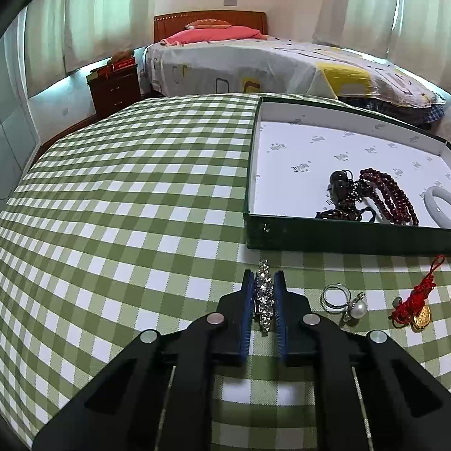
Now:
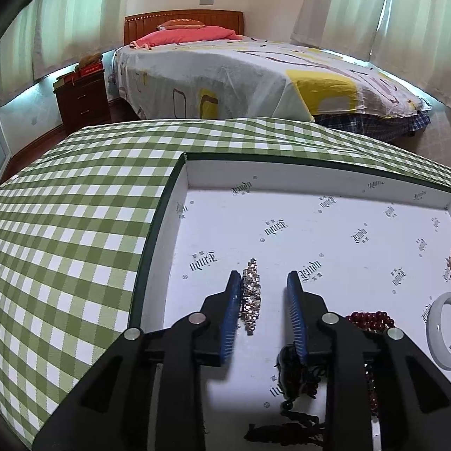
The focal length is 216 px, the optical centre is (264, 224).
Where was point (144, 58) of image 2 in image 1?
[182, 53]
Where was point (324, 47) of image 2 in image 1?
[344, 46]
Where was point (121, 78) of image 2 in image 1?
[155, 72]
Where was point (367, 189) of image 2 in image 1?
[374, 129]
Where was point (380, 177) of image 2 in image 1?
[383, 121]
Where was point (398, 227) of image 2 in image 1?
[398, 153]
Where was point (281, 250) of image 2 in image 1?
[323, 147]
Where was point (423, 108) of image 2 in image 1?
[437, 101]
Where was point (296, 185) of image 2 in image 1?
[328, 123]
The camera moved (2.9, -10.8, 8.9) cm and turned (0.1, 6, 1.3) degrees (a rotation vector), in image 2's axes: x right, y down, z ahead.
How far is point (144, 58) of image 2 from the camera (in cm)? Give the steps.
Same point in image 1: (182, 53)
Lens distortion: too large to triangulate
Depth by eye ≈ 66.8 cm
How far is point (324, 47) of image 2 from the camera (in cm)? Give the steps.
Same point in image 1: (344, 46)
Lens distortion: too large to triangulate
Depth by eye ≈ 127.0 cm
